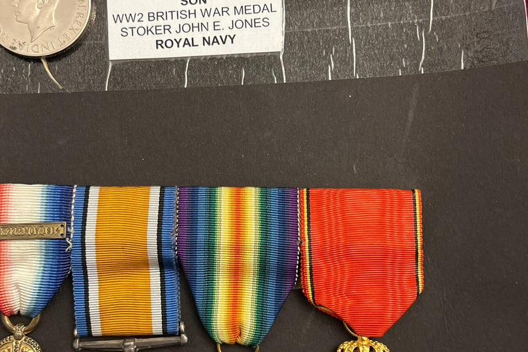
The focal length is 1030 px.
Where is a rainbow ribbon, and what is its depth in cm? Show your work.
Location: (239, 256)
Endpoints: (234, 187), (242, 343)
Size in pixels = √((242 - 234)² + (343 - 187)²) = 156 px
Actual size ≈ 5.0 cm
Distance from the camera = focal length · actual size / size in pixels = 1030 · 5.0 / 156 = 33.0 cm
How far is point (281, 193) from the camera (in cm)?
32.8
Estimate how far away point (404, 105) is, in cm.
33.1
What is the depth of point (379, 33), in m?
0.33
